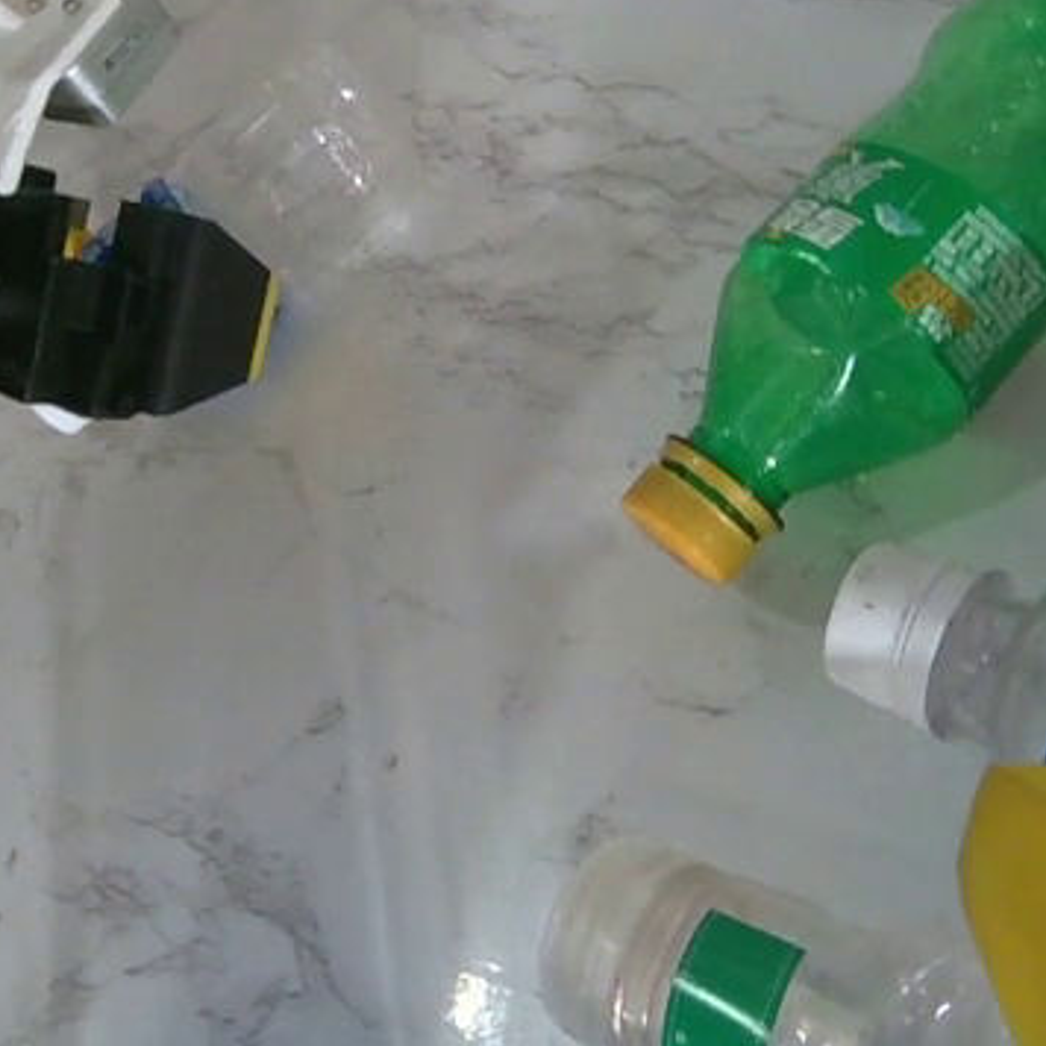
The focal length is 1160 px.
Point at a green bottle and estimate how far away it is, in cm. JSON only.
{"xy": [894, 292], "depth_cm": 23.3}
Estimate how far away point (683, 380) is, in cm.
31.6
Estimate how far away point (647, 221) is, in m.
0.355
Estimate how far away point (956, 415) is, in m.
0.243
